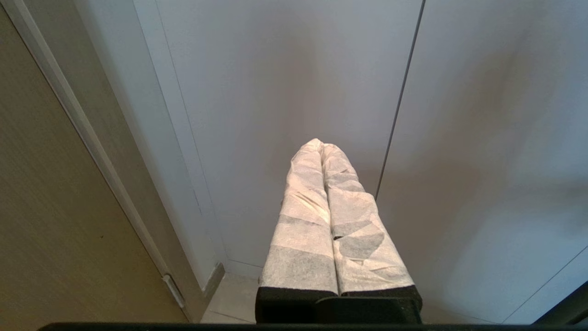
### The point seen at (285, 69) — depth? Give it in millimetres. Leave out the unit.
549

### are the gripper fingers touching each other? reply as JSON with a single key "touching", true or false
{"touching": true}

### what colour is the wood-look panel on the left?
tan / light brown

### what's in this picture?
A closed gripper with two tape-wrapped fingers points toward pale wall panels, with a wood-look panel along the left side.

